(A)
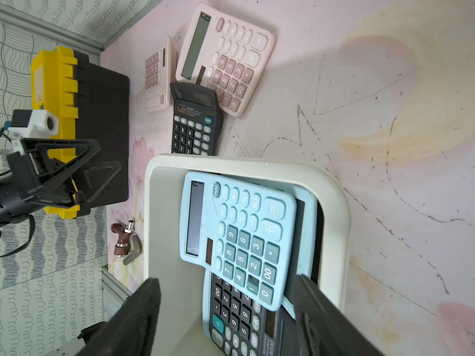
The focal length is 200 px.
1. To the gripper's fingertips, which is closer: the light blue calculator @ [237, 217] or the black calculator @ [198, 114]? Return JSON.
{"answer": "light blue calculator"}
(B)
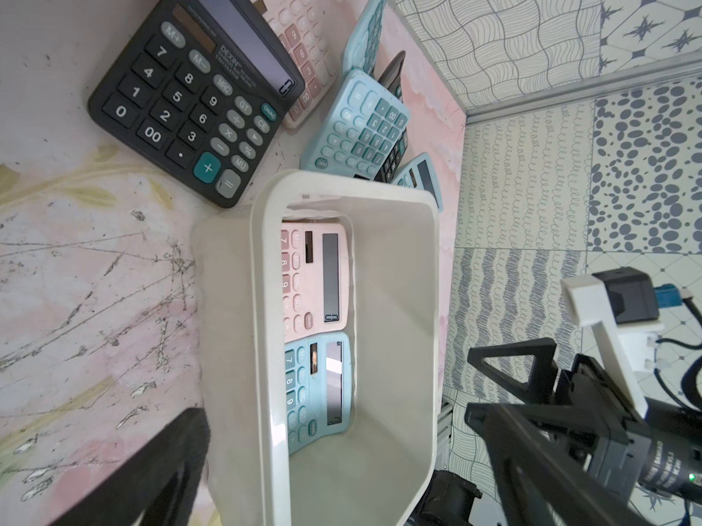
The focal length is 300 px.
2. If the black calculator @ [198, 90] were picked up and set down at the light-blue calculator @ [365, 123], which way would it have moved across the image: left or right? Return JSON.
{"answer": "right"}
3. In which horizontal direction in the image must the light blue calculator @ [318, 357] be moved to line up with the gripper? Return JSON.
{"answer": "right"}
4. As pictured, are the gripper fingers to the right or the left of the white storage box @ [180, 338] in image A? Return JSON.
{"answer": "right"}
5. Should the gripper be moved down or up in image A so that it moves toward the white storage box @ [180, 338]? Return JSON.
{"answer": "down"}
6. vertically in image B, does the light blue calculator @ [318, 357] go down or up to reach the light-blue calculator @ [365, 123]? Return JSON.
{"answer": "up"}
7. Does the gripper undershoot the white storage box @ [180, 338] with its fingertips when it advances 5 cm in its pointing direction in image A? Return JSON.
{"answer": true}
